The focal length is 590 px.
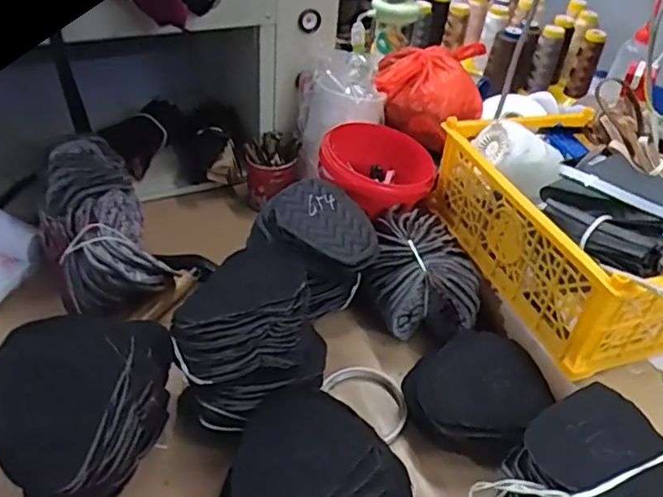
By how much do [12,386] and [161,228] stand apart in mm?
290

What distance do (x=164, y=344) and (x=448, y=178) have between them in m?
0.35

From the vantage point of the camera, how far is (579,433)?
407 millimetres

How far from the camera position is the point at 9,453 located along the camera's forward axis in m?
0.38

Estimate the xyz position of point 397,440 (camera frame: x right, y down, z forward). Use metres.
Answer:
(0.058, 0.167, 0.511)

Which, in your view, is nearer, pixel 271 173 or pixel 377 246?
pixel 377 246

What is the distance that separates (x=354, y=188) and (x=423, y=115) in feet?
0.55

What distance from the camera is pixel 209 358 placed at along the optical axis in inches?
17.14

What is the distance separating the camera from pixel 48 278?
22.80 inches

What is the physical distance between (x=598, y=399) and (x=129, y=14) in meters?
0.47

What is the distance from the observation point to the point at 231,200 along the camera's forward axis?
0.72 m

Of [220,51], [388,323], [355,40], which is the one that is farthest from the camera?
[355,40]

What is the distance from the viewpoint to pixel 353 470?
1.385 feet

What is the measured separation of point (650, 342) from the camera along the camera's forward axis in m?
0.52

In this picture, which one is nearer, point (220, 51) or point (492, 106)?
point (220, 51)

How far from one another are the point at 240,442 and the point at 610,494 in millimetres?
268

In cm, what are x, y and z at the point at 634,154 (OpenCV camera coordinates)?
(29.0, -9.0, 55.7)

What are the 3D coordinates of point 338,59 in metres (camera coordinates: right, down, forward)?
(0.009, -0.218, 0.675)

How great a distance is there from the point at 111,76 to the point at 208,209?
0.24 metres

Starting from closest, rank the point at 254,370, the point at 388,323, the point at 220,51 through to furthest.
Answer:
the point at 254,370 < the point at 388,323 < the point at 220,51

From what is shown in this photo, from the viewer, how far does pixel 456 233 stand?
637 mm

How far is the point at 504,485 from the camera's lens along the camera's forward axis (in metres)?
0.40

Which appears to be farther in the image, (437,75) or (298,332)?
(437,75)
